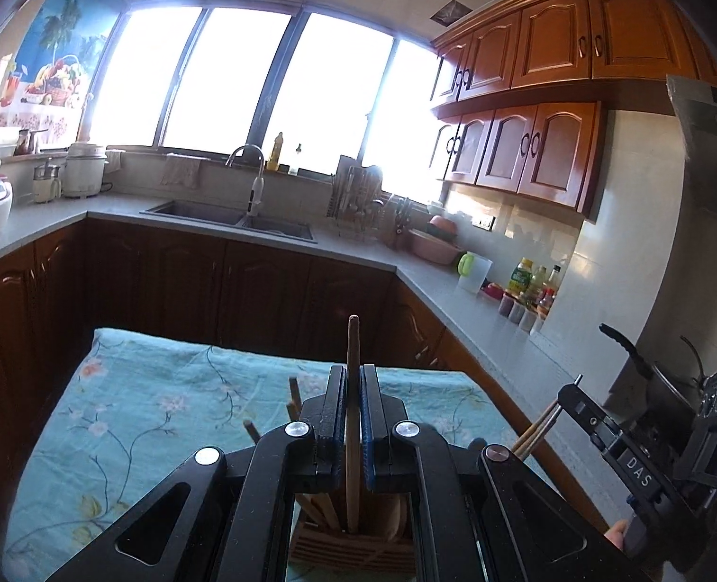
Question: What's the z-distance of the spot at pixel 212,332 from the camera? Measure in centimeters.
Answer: Estimated at 116.8 cm.

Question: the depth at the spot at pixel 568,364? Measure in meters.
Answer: Close to 0.702 m.

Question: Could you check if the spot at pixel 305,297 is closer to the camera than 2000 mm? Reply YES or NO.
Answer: YES

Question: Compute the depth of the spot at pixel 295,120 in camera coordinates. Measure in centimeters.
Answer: Roughly 153.9 cm from the viewpoint.

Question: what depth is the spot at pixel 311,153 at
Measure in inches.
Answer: It's 64.3 in away.

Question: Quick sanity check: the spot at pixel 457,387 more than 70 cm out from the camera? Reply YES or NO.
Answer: NO

